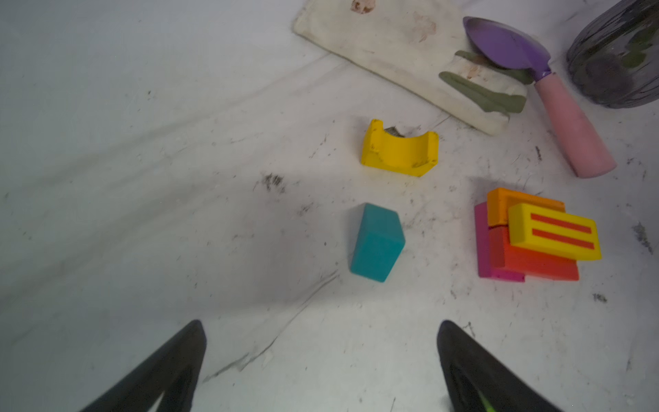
Prompt: Taking image rows numbered from the bottom, is the row of the teal block at <381, 239> minus the row of the pink handle at <589, 156> positive or negative?
Response: Negative.

Prompt: If this image were projected onto a thin translucent screen, which side of the orange block at <509, 258> would the teal block at <381, 239> seem to be on, right or left, to someone standing behind the screen?
Response: Right.

Prompt: Seen from the camera, in which direction would pushing the teal block at <381, 239> sideways never bring it nearer to the orange block at <509, 258>: left or right?
Response: Left.

